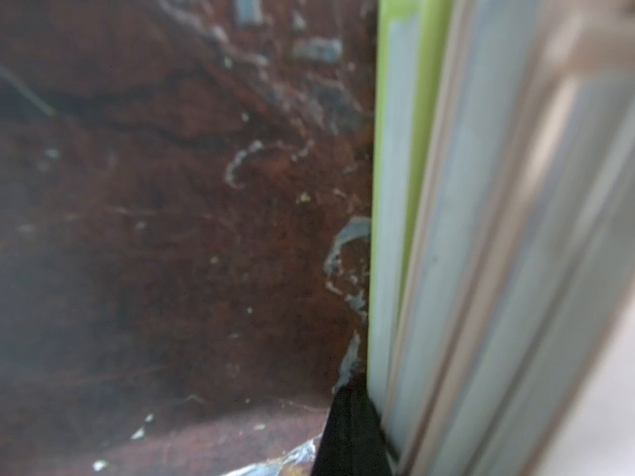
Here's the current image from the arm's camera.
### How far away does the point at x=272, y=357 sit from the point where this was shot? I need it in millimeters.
It's roughly 81mm from the lens.

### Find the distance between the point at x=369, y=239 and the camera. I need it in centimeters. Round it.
Roughly 7cm.

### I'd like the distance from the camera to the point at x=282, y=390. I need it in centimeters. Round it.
Around 9cm.

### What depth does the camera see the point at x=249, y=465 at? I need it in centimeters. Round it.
Depth: 10cm.

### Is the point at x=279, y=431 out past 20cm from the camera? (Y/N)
N

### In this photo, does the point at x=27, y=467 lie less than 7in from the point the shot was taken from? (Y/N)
Y

